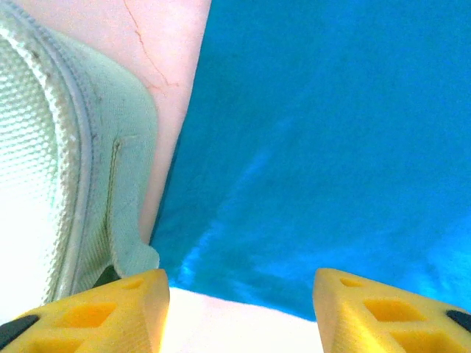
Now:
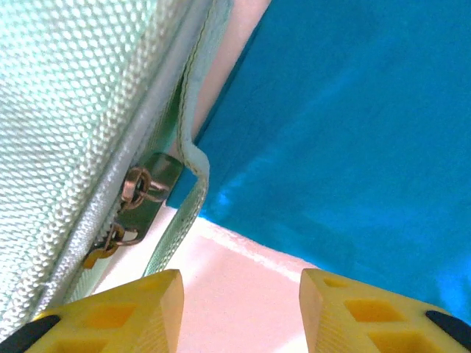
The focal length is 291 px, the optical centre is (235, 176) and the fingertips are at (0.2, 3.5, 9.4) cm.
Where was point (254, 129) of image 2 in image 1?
[197, 211]
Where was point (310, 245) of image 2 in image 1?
[269, 294]
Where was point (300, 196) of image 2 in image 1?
[250, 256]
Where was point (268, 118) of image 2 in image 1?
[207, 201]
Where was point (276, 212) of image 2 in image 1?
[233, 272]
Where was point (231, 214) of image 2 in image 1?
[196, 281]
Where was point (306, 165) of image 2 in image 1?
[248, 230]
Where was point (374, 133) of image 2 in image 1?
[297, 194]
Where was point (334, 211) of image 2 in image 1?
[282, 262]
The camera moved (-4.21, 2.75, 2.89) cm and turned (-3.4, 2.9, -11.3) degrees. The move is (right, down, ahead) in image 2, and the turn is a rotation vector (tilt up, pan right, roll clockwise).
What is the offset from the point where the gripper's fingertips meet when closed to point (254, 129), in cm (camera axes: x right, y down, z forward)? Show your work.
Same point in image 1: (197, 211)
Lens distortion: small
Corrected for the turn = (197, 211) rotated by (3.4, -2.9, 11.3) degrees = (178, 184)
Shift in x = 178 - 254 = -76 px
Pixels from centre = 178 - 235 = -57 px
Depth = (focal length × move right - pixels from centre × move ahead) / shift = (291 × (-4.21) - (-57) × 2.89) / (-76) = (-1225.11 - (-164.73)) / (-76) = -1060.38 / (-76) = 14.0 cm
Right of the camera = (x - centre x) × depth / focal length = (254 - 235) × 14.0 / 291 = 0.9 cm
Down from the camera = (y - centre y) × depth / focal length = (129 - 176) × 14.0 / 291 = -2.3 cm
Offset = (right, down, depth) - fingertips = (0.9, -2.3, 14.0) - (0.2, 3.5, 9.4) = (0.7, -5.8, 4.6) cm
Is that point where the fingertips would close? no
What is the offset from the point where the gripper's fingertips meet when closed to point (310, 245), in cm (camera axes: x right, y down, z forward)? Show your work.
Same point in image 1: (269, 294)
Lens distortion: small
Corrected for the turn = (269, 294) rotated by (3.4, -2.9, 11.3) degrees = (232, 277)
Shift in x = 232 - 310 = -78 px
Pixels from centre = 232 - 235 = -3 px
Depth = (focal length × move right - pixels from centre × move ahead) / shift = (291 × (-4.21) - (-3) × 2.89) / (-78) = (-1225.11 - (-8.67)) / (-78) = -1216.44 / (-78) = 15.6 cm
Right of the camera = (x - centre x) × depth / focal length = (310 - 235) × 15.6 / 291 = 4.0 cm
Down from the camera = (y - centre y) × depth / focal length = (245 - 176) × 15.6 / 291 = 3.7 cm
Offset = (right, down, depth) - fingertips = (4.0, 3.7, 15.6) - (0.2, 3.5, 9.4) = (3.8, 0.2, 6.2) cm
Is that point where the fingertips would close? no
